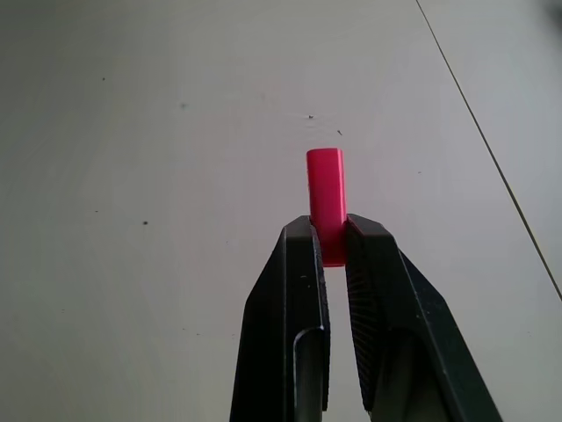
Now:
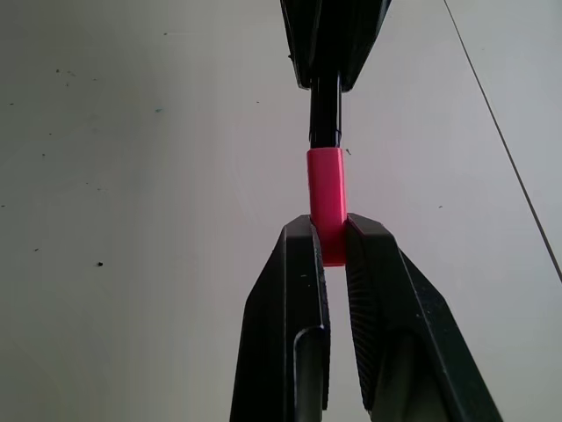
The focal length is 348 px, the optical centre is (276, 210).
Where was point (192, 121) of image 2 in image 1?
[204, 114]
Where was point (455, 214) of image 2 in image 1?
[427, 180]
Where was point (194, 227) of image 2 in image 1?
[209, 194]
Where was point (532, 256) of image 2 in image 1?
[496, 212]
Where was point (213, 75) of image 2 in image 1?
[219, 77]
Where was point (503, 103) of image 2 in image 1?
[470, 89]
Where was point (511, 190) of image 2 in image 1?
[477, 160]
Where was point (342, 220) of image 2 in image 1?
on the gripper
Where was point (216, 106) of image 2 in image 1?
[223, 102]
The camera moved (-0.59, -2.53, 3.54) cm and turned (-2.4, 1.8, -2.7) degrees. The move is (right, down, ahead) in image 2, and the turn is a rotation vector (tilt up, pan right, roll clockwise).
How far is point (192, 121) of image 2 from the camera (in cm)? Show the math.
Same point in image 1: (204, 114)
Lens distortion: small
With the camera's turn undone = (204, 114) rotated by (2.4, -1.8, 2.7) degrees = (197, 94)
Shift in y = 94 - 121 = -27 px
Pixels from centre = 94 - 210 = -116 px
Depth = (focal length * move down - pixels from centre * move ahead) / shift = (348 * (-2.53) - (-116) * 3.54) / (-27) = (-880.44 - (-410.64)) / (-27) = -469.8 / (-27) = 17.4 cm
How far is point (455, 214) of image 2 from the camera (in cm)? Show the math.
Same point in image 1: (427, 180)
Lens distortion: small
With the camera's turn undone = (427, 180) rotated by (2.4, -1.8, 2.7) degrees = (416, 173)
Shift in y = 173 - 214 = -41 px
Pixels from centre = 173 - 210 = -37 px
Depth = (focal length * move down - pixels from centre * move ahead) / shift = (348 * (-2.53) - (-37) * 3.54) / (-41) = (-880.44 - (-130.98)) / (-41) = -749.46 / (-41) = 18.3 cm
